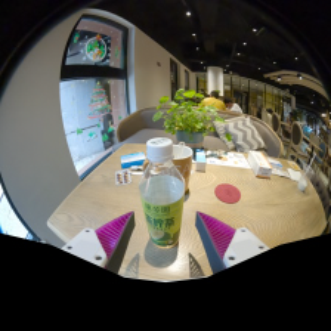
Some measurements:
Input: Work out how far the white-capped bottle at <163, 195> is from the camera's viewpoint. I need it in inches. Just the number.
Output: 6.0
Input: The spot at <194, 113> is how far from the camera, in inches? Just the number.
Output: 19.2
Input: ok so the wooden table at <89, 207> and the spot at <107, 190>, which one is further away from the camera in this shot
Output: spot at <107, 190>
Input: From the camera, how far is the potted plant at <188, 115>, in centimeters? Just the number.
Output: 49.1
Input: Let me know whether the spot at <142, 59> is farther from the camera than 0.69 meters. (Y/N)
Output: Y
